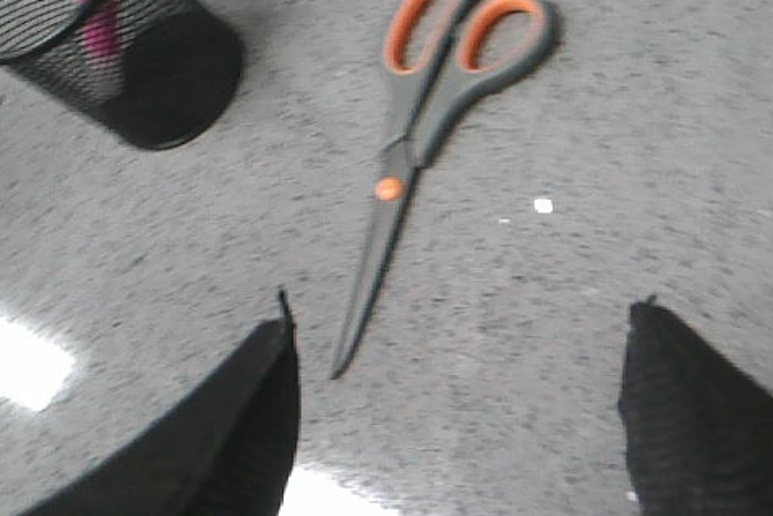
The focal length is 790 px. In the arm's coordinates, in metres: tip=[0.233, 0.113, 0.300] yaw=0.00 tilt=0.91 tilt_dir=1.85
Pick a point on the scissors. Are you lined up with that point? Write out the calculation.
Scissors: pixel (436, 86)
Spot straight below the gripper: (656, 494)
Gap right in the picture ≈ -0.069 m
Gap up in the picture ≈ 0.168 m
Picture right, in the arm's axes = (cos(yaw), sin(yaw)) = (cos(0.00), sin(0.00)) = (1.000, 0.000)
Picture up, in the arm's axes = (-sin(yaw), cos(yaw)) = (0.000, 1.000)
Move = gap right × picture right + gap up × picture up = -0.069 × (1.000, 0.000) + 0.168 × (0.000, 1.000) = (-0.069, 0.168) m
Target = tip + move = (0.233, 0.113) + (-0.069, 0.168) = (0.164, 0.281) m
Length of the move = √((-0.069)² + 0.168²) = 0.182 m
Lined up (within 0.02 m)? 0.182 ≥ 0.02, so no
